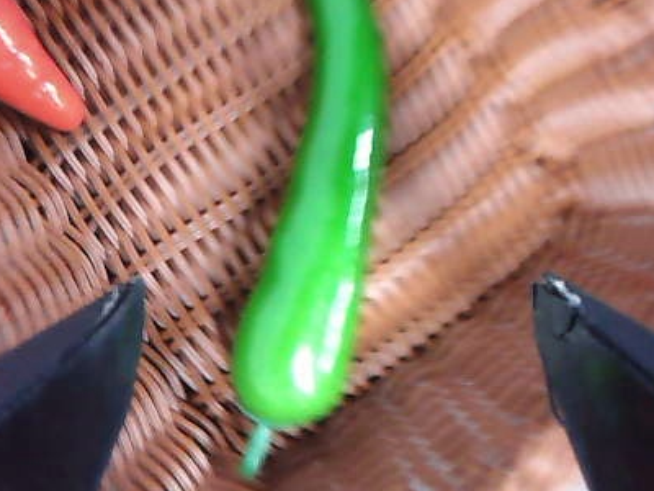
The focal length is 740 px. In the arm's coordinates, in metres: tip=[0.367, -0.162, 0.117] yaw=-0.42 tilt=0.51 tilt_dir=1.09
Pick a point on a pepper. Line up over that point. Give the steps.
Pepper: pixel (318, 184)
Spot straight below the gripper: (335, 289)
Gap right in the picture: about -0.005 m
Gap up in the picture: about 0.028 m
Picture right, in the arm's axes = (cos(yaw), sin(yaw)) = (cos(-0.42), sin(-0.42)) = (0.913, -0.408)
Picture up, in the arm's axes = (-sin(yaw), cos(yaw)) = (0.408, 0.913)
Move = gap right * picture right + gap up * picture up = -0.005 * (0.913, -0.408) + 0.028 * (0.408, 0.913) = (0.007, 0.028) m
Goal = tip + move = (0.367, -0.162) + (0.007, 0.028) = (0.374, -0.134) m
Length of the move = sqrt(0.007^2 + 0.028^2) = 0.029 m
Lined up before the move (within 0.02 m)? 0.029 >= 0.02, so no
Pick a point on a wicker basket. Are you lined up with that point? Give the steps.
Wicker basket: pixel (576, 100)
Spot straight below the gripper: (335, 289)
Gap right in the picture: about 0.071 m
Gap up in the picture: about 0.054 m
Picture right, in the arm's axes = (cos(yaw), sin(yaw)) = (cos(-0.42), sin(-0.42)) = (0.913, -0.408)
Picture up, in the arm's axes = (-sin(yaw), cos(yaw)) = (0.408, 0.913)
Move = gap right * picture right + gap up * picture up = 0.071 * (0.913, -0.408) + 0.054 * (0.408, 0.913) = (0.087, 0.020) m
Goal = tip + move = (0.367, -0.162) + (0.087, 0.020) = (0.454, -0.142) m
Length of the move = sqrt(0.087^2 + 0.020^2) = 0.089 m
Lined up (within 0.02 m)? 0.089 >= 0.02, so no
